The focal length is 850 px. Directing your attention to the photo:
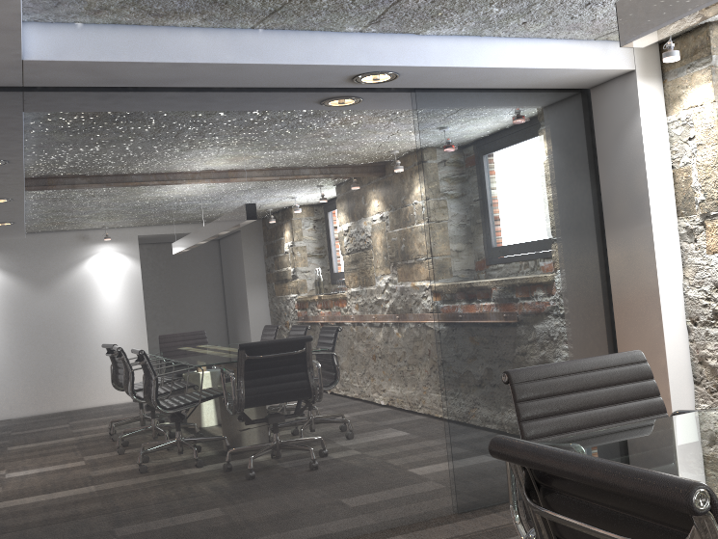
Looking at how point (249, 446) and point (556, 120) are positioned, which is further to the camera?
point (556, 120)

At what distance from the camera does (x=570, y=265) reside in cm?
428

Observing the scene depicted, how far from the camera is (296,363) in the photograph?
3779 mm

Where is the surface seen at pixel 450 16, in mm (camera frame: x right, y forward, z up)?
(368, 3411, 1014)

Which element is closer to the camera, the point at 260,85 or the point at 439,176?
the point at 260,85

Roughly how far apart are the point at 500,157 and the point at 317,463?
170 centimetres

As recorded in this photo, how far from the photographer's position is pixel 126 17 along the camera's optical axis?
3124mm

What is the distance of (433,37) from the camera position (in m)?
3.65

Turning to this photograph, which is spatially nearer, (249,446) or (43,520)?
(43,520)

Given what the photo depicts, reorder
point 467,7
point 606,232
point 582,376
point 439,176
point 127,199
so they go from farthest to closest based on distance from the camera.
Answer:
1. point 606,232
2. point 439,176
3. point 127,199
4. point 467,7
5. point 582,376

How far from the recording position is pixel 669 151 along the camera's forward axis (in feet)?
13.4

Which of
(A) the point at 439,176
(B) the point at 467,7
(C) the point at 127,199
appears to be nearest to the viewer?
(B) the point at 467,7

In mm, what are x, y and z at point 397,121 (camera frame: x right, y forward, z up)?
(183, 4018, 699)

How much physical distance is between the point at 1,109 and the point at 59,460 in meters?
1.39

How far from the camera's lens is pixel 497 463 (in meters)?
4.07

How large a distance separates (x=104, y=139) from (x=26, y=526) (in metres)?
1.54

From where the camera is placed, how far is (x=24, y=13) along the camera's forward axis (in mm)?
2993

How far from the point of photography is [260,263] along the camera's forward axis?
3747 millimetres

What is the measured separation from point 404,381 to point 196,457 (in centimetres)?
99

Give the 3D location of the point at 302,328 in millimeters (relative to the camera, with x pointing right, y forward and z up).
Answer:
(-249, 3795, -259)

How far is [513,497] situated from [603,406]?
1.21 ft

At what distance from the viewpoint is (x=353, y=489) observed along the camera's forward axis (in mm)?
3837

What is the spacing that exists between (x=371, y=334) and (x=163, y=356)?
3.03ft
